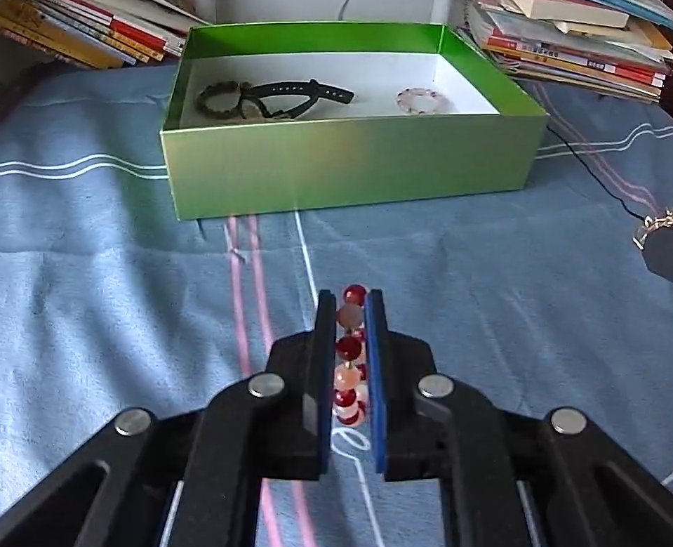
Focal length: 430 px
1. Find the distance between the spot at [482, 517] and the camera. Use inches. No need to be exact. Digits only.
2
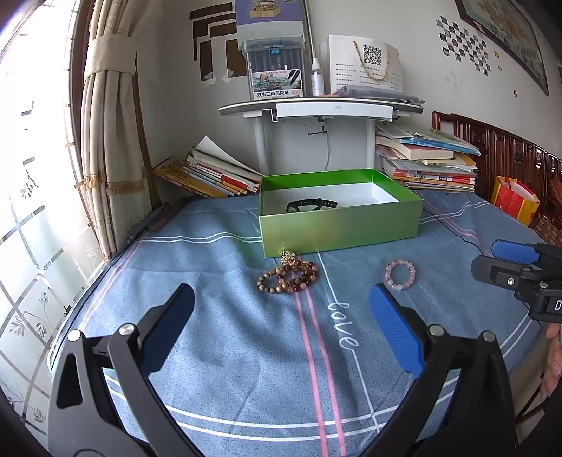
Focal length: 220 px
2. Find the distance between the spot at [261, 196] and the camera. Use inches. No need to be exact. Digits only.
15
